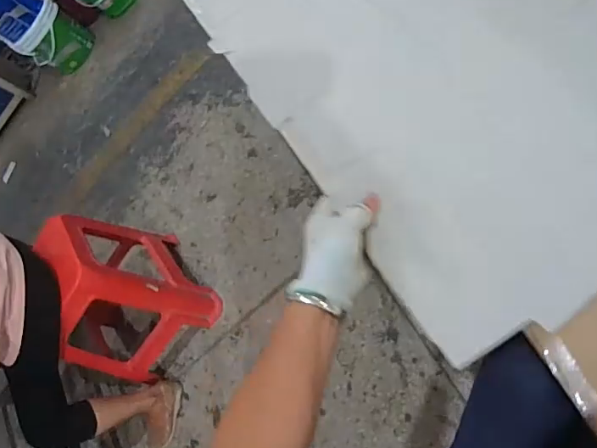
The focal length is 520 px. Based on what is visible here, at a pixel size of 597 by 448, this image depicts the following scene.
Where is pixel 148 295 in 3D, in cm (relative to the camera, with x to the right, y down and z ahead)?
(-41.6, 19.6, 140.2)

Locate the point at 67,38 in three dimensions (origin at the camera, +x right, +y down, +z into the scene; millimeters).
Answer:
(-1281, -1027, 2560)

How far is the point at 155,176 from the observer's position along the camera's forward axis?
76.91 inches

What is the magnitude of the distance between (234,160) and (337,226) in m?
1.292

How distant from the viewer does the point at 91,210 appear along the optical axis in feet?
6.917

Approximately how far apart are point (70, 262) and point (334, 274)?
100.5 cm

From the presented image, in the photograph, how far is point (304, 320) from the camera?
1.468 feet

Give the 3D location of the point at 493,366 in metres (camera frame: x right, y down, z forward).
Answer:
(0.178, 0.130, 0.441)

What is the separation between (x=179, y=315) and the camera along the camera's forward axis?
1.498 m

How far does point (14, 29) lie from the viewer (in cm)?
240.6

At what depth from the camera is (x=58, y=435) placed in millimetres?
1255

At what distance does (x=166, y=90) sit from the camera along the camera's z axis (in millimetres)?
2056

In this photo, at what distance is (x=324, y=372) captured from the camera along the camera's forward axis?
1.455 ft

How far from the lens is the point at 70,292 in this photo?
4.028 ft
